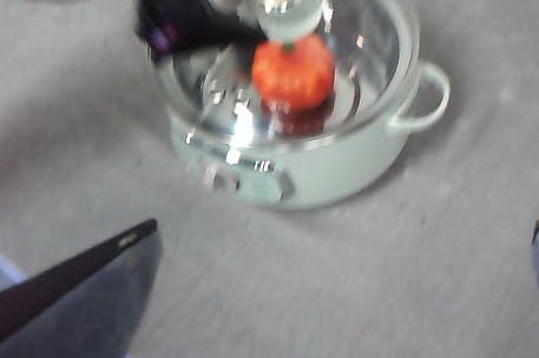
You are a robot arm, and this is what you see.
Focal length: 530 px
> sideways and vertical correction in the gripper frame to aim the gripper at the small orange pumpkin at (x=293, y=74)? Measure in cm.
5.1 cm to the left; 5.8 cm down
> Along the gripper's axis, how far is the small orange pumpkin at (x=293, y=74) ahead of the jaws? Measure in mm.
366 mm
